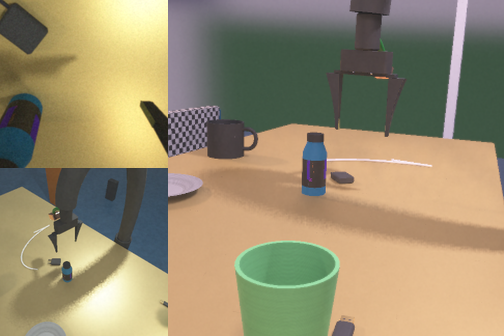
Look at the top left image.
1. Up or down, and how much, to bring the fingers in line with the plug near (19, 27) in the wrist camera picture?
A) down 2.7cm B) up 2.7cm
B)
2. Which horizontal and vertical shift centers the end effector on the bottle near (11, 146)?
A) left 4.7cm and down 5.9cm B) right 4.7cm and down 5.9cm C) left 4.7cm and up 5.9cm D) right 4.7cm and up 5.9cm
A)
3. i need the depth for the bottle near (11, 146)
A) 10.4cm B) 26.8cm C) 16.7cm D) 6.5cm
C)
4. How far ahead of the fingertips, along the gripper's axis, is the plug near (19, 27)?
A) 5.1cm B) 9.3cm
B)
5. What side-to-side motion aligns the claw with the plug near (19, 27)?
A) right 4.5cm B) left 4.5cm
B)
